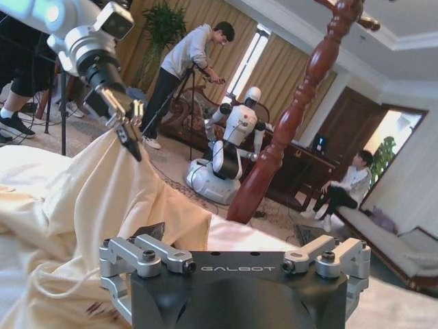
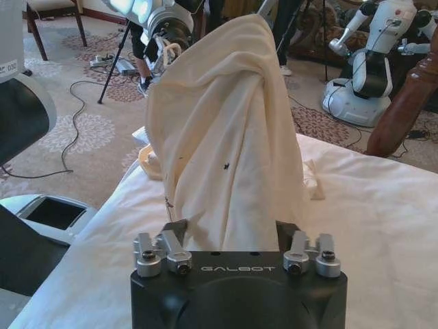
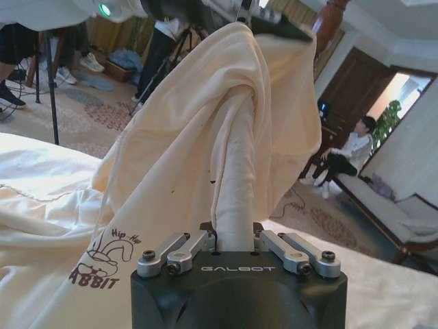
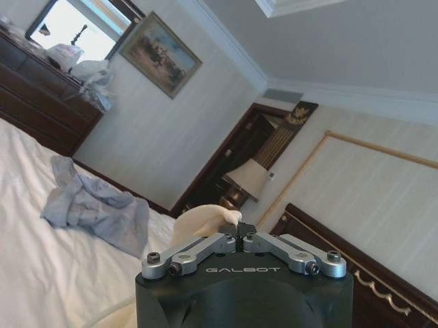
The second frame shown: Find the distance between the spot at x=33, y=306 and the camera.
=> Around 0.39 metres
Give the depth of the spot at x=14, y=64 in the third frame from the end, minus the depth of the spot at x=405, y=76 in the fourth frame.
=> -1.65 metres
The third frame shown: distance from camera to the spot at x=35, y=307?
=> Around 0.35 metres
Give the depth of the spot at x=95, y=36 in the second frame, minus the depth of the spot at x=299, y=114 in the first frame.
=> 2.10 metres
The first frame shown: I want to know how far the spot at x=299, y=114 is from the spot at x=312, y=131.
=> Around 4.24 metres
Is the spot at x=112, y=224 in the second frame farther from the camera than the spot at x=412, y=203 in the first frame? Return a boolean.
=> False
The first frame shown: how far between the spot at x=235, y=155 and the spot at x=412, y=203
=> Around 2.62 metres
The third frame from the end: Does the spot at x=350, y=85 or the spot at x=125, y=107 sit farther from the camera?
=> The spot at x=350, y=85
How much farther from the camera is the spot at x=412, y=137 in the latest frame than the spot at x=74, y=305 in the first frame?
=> 1.71 metres
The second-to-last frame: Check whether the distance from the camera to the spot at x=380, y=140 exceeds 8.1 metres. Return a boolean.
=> False
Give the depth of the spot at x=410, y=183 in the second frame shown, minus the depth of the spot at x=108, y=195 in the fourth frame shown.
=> -0.39 metres
